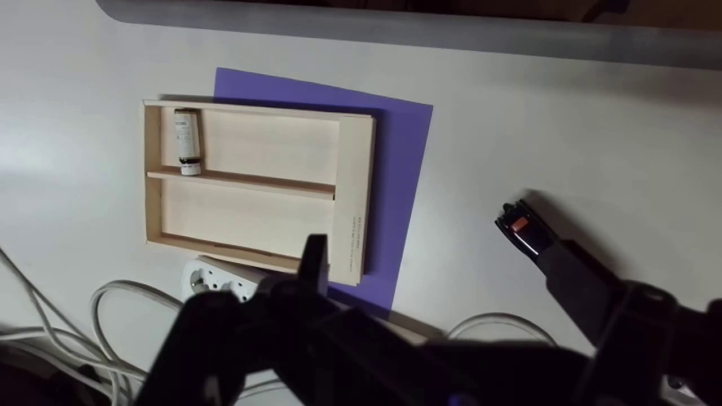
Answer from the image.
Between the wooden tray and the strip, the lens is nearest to the wooden tray.
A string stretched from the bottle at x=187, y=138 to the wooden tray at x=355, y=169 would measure 20.7 cm.
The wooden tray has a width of 18.3 cm.
